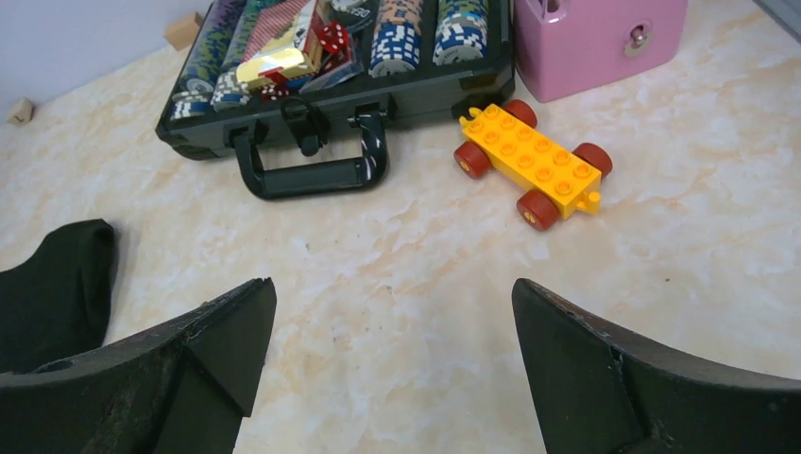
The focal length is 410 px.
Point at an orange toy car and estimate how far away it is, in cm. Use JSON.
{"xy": [560, 175], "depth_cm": 25.7}
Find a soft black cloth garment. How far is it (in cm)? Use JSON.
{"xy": [57, 288], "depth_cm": 36.6}
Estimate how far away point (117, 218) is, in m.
0.433
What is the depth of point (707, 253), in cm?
23.6
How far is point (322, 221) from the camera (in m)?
0.339
